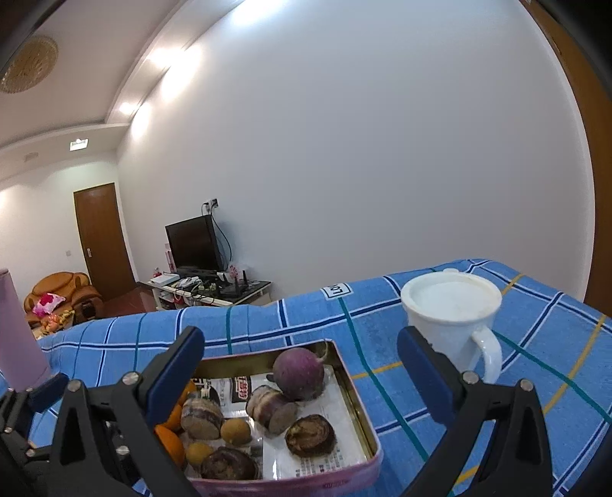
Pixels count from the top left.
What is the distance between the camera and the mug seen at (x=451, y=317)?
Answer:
144 millimeters
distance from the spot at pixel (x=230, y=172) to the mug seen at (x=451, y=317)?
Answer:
1690 millimeters
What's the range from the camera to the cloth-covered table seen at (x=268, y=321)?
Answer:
288 millimeters
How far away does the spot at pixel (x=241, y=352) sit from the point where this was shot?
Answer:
267 millimeters
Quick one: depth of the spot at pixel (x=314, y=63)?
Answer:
967 millimeters
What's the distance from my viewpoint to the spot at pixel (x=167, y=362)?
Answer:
75 millimeters
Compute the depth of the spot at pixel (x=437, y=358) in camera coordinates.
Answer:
76 millimeters
